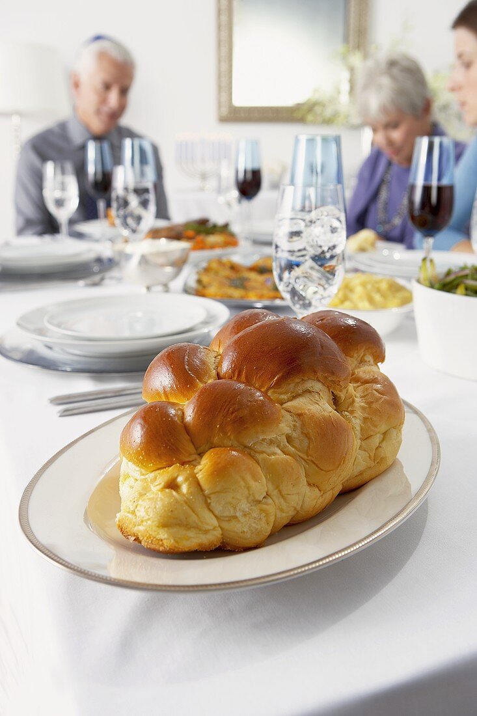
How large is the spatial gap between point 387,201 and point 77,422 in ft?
8.22

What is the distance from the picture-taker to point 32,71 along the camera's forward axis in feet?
13.1

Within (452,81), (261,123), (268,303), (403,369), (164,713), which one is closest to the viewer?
(164,713)

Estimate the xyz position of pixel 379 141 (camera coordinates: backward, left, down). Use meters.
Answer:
(-2.81, -0.61, -0.94)

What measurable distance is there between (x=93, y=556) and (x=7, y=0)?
4914 millimetres

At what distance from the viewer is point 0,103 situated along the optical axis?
4.04 metres

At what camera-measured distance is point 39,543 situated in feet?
1.35

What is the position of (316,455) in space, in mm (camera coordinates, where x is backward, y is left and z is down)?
(-461, -56, 69)

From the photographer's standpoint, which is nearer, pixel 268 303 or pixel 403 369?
pixel 403 369

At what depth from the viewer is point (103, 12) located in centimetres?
457

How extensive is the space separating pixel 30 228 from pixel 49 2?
2.54 meters

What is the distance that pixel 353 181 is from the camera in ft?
14.3

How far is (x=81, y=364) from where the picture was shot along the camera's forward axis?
2.83 feet

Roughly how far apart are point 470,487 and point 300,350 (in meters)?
0.22

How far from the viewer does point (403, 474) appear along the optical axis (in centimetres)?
52

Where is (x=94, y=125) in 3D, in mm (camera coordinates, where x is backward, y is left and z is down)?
(-3275, 730, -1181)

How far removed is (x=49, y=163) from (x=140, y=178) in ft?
1.66

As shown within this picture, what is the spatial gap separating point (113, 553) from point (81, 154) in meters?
3.11

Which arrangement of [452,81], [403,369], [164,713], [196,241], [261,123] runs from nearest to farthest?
[164,713] < [403,369] < [196,241] < [452,81] < [261,123]

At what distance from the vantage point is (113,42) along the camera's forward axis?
123 inches

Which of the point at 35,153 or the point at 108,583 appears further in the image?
the point at 35,153

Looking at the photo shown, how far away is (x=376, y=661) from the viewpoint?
0.38m
